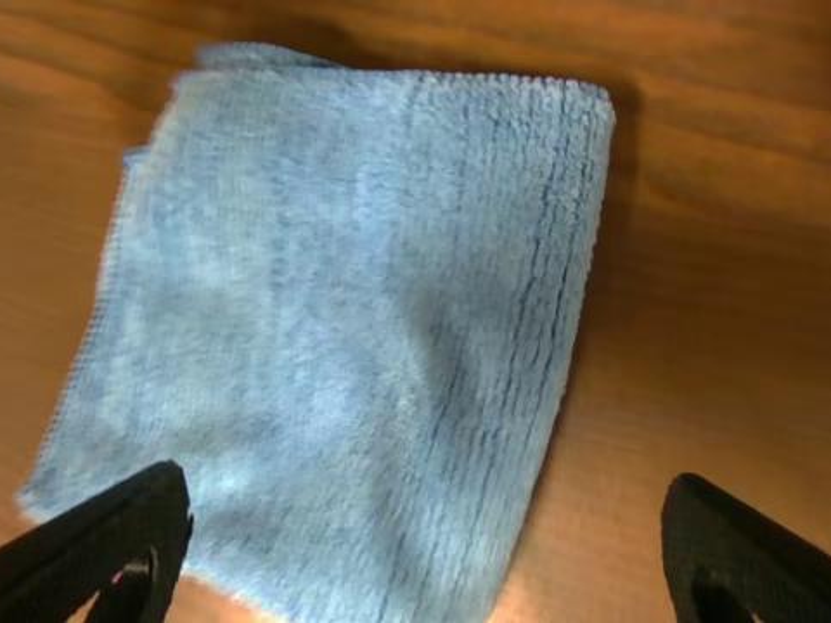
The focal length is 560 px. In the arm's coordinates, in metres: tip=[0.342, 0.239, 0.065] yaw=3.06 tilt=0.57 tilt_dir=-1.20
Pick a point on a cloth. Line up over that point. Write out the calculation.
Cloth: at (329, 343)
Spot straight below the gripper: (477, 460)
Gap right in the picture ≈ -0.043 m
Gap up in the picture ≈ 0.030 m
Picture right, in the arm's axes = (cos(yaw), sin(yaw)) = (cos(3.06), sin(3.06)) = (-0.997, 0.082)
Picture up, in the arm's axes = (-sin(yaw), cos(yaw)) = (-0.082, -0.997)
Move = gap right · picture right + gap up · picture up = -0.043 · (-0.997, 0.082) + 0.030 · (-0.082, -0.997) = (0.040, -0.033) m
Target = tip + move = (0.342, 0.239) + (0.040, -0.033) = (0.382, 0.206) m
Length of the move = √(0.040² + (-0.033)²) = 0.052 m
Lined up before the move (within 0.02 m)? 0.052 ≥ 0.02, so no
